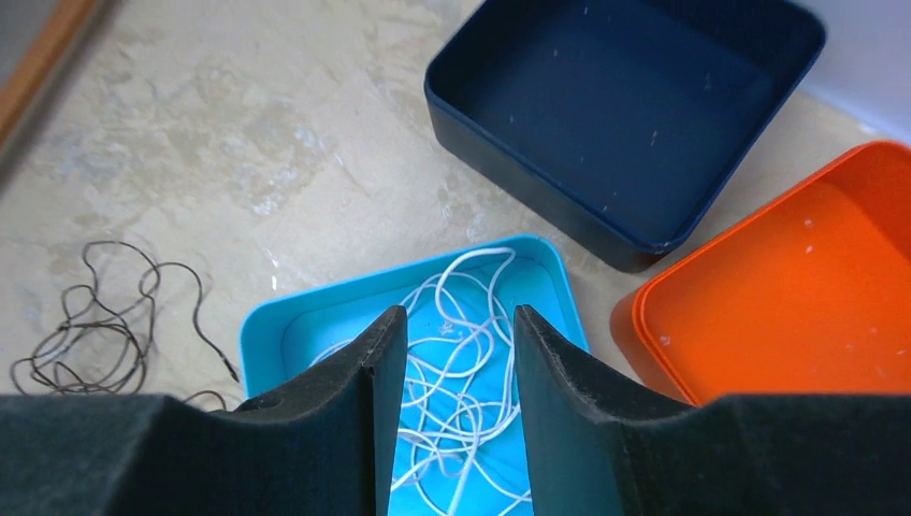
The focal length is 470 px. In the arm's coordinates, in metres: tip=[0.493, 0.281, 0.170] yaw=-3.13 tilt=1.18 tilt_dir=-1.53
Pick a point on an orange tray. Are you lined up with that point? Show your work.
Orange tray: pixel (776, 312)
Spot straight below the gripper: (478, 354)
Gap right in the image ≈ 0.186 m
Gap up in the image ≈ 0.026 m
Image right, in the arm's axes = (cos(yaw), sin(yaw)) = (cos(-3.13), sin(-3.13)) = (-1.000, -0.012)
Image up, in the arm's axes = (-sin(yaw), cos(yaw)) = (0.012, -1.000)
Move = gap right × image right + gap up × image up = 0.186 × (-1.000, -0.012) + 0.026 × (0.012, -1.000) = (-0.186, -0.028) m
New position = tip + move = (0.493, 0.281) + (-0.186, -0.028) = (0.307, 0.253) m
Distance to move = √((-0.186)² + (-0.028)²) = 0.188 m
Lined up (within 0.02 m)? 0.188 ≥ 0.02, so no
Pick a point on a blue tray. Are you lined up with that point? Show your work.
Blue tray: pixel (295, 325)
Spot straight below the gripper: (478, 354)
Gap right in the image ≈ -0.122 m
Gap up in the image ≈ 0.021 m
Image right, in the arm's axes = (cos(yaw), sin(yaw)) = (cos(-3.13), sin(-3.13)) = (-1.000, -0.012)
Image up, in the arm's axes = (-sin(yaw), cos(yaw)) = (0.012, -1.000)
Move = gap right × image right + gap up × image up = -0.122 × (-1.000, -0.012) + 0.021 × (0.012, -1.000) = (0.122, -0.020) m
New position = tip + move = (0.493, 0.281) + (0.122, -0.020) = (0.615, 0.261) m
Distance to move = √(0.122² + (-0.020)²) = 0.124 m
Lined up (within 0.02 m)? 0.124 ≥ 0.02, so no
